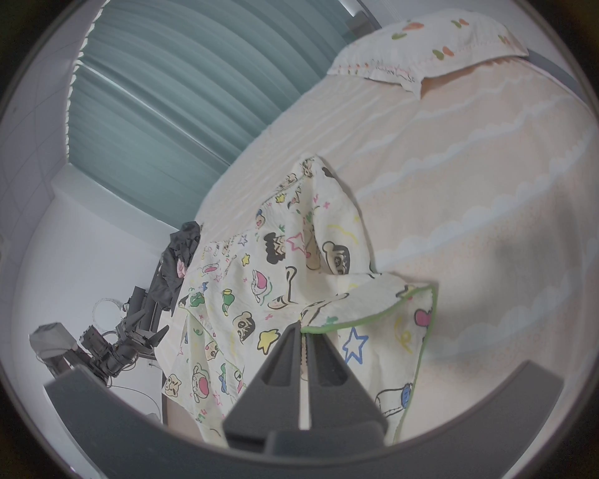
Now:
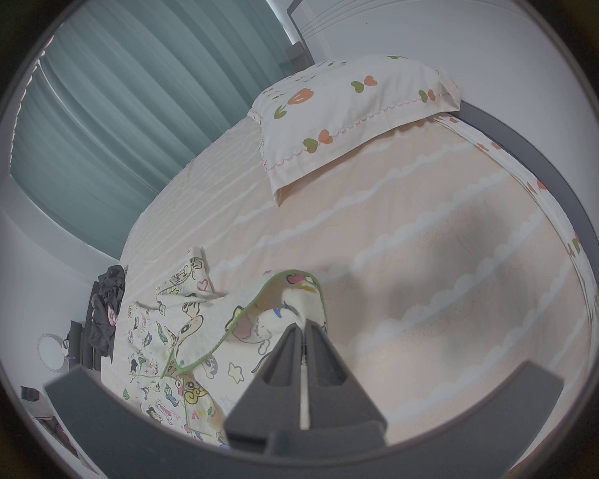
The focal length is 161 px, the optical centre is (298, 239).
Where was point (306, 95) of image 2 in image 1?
[417, 25]
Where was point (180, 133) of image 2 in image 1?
[252, 106]
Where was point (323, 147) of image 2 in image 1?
[448, 58]
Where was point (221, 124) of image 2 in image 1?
[292, 96]
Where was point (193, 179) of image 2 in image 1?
[280, 130]
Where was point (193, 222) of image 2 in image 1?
[298, 146]
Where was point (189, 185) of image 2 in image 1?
[276, 135]
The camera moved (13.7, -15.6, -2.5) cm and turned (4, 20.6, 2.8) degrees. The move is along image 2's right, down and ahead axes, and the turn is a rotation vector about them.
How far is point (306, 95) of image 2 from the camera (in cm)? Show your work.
Same point in image 1: (417, 25)
Lens distortion: too large to triangulate
Depth: about 21.1 cm
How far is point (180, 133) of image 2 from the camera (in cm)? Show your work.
Same point in image 1: (252, 106)
Lens distortion: too large to triangulate
Depth: about 94.6 cm
